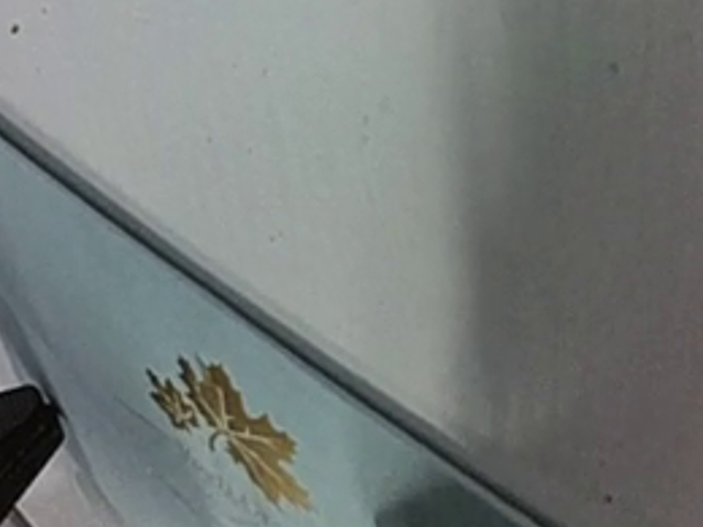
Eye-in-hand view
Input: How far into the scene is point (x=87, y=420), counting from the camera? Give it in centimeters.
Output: 19.1
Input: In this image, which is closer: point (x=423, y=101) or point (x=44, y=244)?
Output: point (x=423, y=101)
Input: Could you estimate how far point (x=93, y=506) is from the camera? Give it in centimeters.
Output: 25.0
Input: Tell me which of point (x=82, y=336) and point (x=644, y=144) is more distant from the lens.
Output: point (x=82, y=336)
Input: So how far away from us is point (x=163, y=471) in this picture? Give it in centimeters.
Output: 16.3
